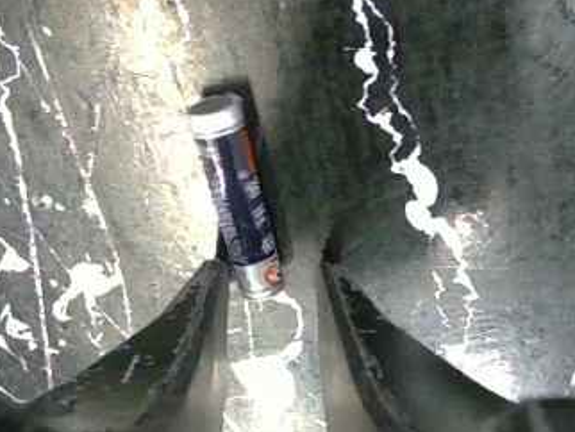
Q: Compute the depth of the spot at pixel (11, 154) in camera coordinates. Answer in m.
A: 0.146 meters.
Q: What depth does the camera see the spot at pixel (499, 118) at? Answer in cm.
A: 12.9 centimeters.
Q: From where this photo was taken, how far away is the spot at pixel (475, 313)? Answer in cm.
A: 15.3 centimeters.
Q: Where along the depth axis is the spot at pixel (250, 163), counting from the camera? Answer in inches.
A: 5.4 inches.
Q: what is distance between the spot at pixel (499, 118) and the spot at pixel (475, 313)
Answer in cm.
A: 4.6 centimeters.
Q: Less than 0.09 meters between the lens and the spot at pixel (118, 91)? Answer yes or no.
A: No.
